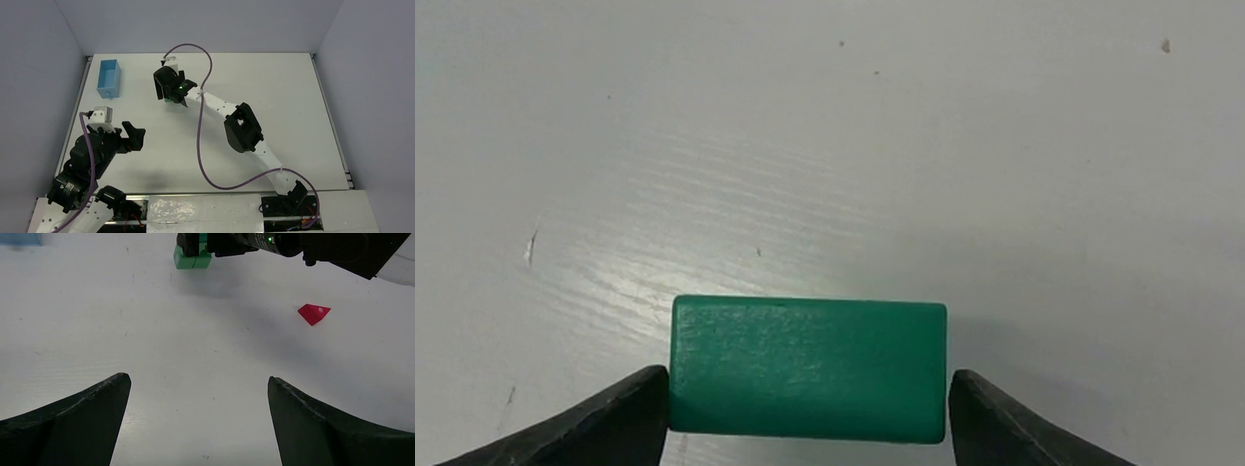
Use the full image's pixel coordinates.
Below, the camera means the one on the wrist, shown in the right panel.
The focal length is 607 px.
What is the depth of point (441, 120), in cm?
21.4
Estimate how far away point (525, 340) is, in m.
0.210
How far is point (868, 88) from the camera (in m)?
0.206
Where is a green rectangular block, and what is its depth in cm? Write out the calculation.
Position in the image: (809, 369)
Opposite edges: (671, 363), (945, 374)
Span in pixels = sqrt((945 - 671)**2 + (374 - 363)**2) = 274 px
Real span ~ 5.9 cm
Distance = focal length * real span / span in pixels = 607 * 5.9 / 274 = 13.1 cm
